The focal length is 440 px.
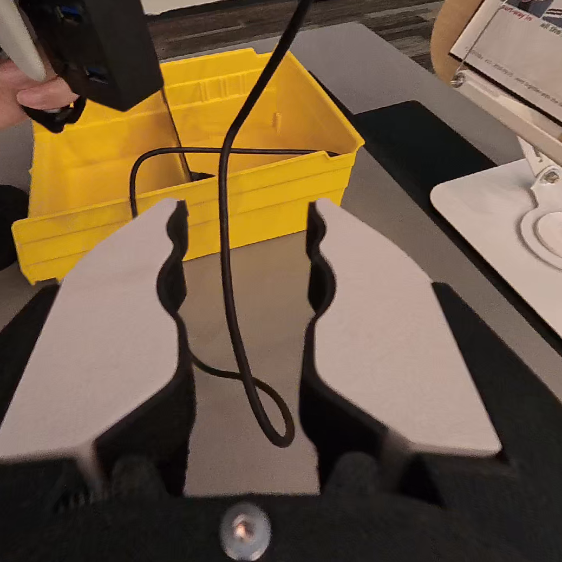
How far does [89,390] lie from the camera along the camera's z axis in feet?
0.236

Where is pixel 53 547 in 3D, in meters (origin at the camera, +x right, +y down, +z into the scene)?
(-0.026, 0.029, 0.052)

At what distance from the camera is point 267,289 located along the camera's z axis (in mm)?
392

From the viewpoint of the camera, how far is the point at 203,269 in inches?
15.88

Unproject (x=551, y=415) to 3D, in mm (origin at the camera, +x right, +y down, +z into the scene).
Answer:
(41, 19, 73)

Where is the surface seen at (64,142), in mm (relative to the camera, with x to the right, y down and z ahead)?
(-246, -160, 460)

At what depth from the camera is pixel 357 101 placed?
0.579 metres

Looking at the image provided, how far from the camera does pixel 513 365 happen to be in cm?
8.1

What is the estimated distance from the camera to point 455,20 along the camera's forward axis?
0.356m

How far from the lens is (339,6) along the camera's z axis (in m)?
2.624

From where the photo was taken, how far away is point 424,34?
2356mm

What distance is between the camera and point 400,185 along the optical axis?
47.6 cm
